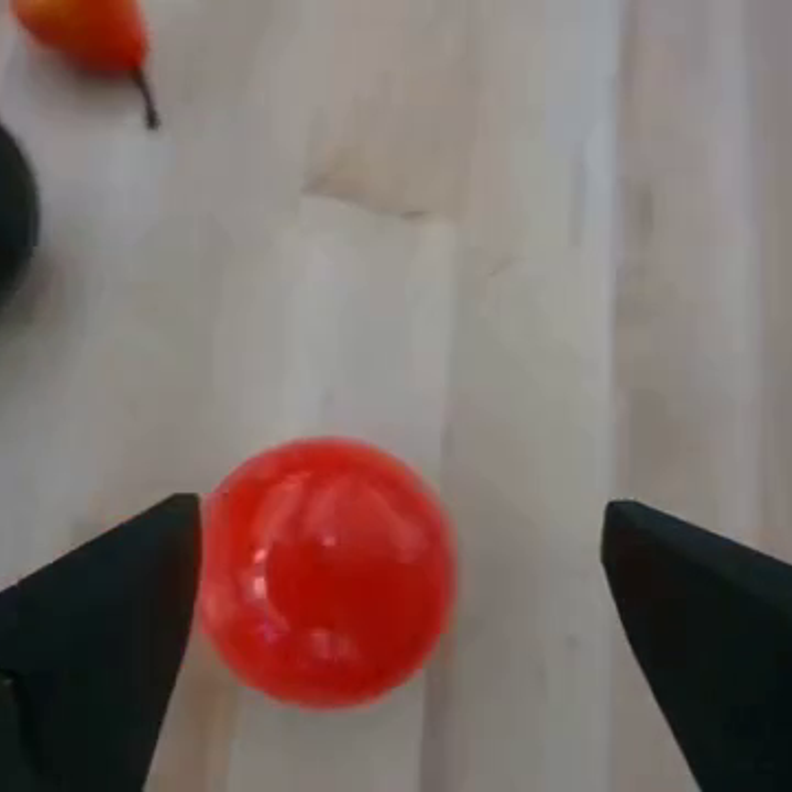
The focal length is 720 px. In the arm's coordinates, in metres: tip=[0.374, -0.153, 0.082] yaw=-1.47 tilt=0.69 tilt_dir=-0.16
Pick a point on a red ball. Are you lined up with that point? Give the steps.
Red ball: pixel (326, 592)
Going straight down, the gripper lands at: (371, 544)
Gap right in the image ≈ -0.008 m
Gap up in the image ≈ -0.008 m
Image right, in the arm's axes = (cos(yaw), sin(yaw)) = (cos(-1.47), sin(-1.47)) = (0.101, -0.995)
Image up, in the arm's axes = (-sin(yaw), cos(yaw)) = (0.995, 0.101)
Move = gap right * image right + gap up * image up = -0.008 * (0.101, -0.995) + (-0.008) * (0.995, 0.101) = (-0.009, 0.007) m
New position = tip + move = (0.374, -0.153) + (-0.009, 0.007) = (0.365, -0.146) m
Distance to move = sqrt((-0.009)^2 + 0.007^2) = 0.011 m
Lined up (within 0.02 m)? 0.011 < 0.02, so yes
